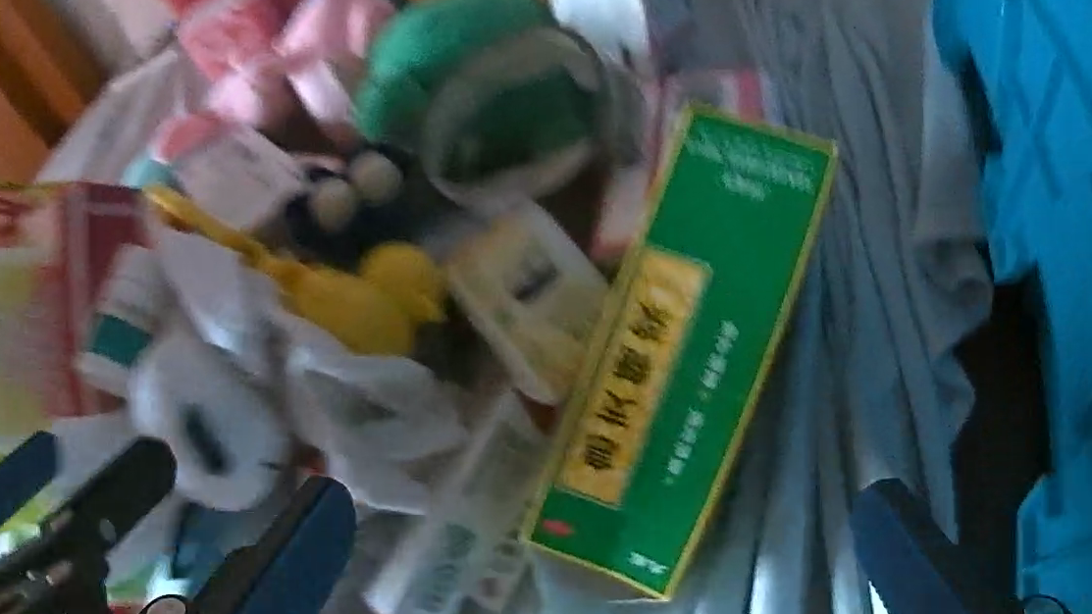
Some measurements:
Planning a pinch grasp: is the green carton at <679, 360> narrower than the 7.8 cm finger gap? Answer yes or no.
Yes
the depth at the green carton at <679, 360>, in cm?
18.2 cm
